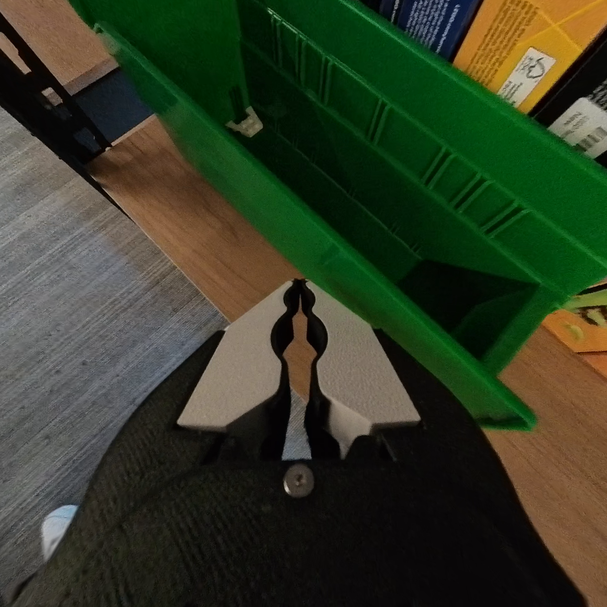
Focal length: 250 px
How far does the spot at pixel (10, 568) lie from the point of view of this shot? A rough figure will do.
68 centimetres

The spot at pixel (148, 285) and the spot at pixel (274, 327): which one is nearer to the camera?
the spot at pixel (274, 327)

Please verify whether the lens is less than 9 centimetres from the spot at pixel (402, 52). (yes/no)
no

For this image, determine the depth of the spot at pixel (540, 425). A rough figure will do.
17 centimetres

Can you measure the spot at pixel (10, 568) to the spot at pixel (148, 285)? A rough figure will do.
83 centimetres

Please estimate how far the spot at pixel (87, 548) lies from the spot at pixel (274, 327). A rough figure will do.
7 centimetres

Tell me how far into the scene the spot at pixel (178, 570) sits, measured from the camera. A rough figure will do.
4 centimetres

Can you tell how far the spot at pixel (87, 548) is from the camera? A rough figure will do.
4 centimetres

